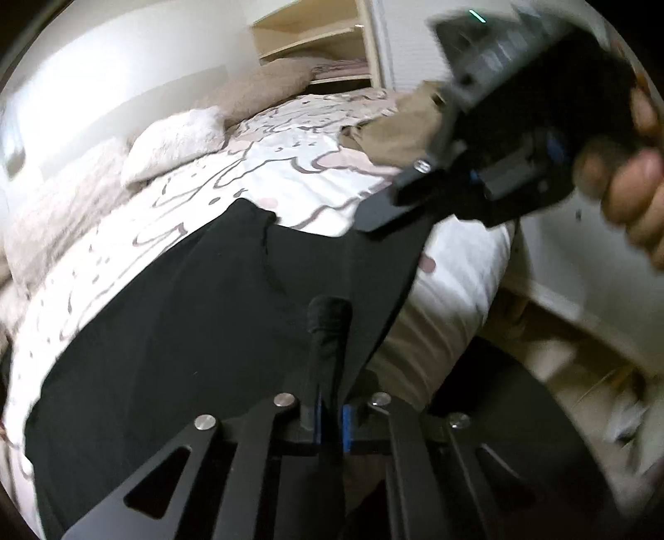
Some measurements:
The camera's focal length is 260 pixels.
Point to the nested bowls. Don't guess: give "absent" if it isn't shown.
absent
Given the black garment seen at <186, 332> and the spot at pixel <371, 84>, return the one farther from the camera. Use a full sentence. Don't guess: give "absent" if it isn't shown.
Of the black garment seen at <186, 332> and the spot at pixel <371, 84>, the one farther from the camera is the spot at pixel <371, 84>.
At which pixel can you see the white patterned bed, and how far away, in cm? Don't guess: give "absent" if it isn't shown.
<290, 175>, 39.2 centimeters
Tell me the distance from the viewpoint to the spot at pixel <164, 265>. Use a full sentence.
The spot at pixel <164, 265> lies at roughly 26.1 centimeters from the camera.
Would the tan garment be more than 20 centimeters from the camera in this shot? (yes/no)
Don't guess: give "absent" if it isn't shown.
yes
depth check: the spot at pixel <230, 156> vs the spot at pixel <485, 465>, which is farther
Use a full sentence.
Of the two, the spot at pixel <230, 156> and the spot at pixel <485, 465>, the farther is the spot at pixel <230, 156>.
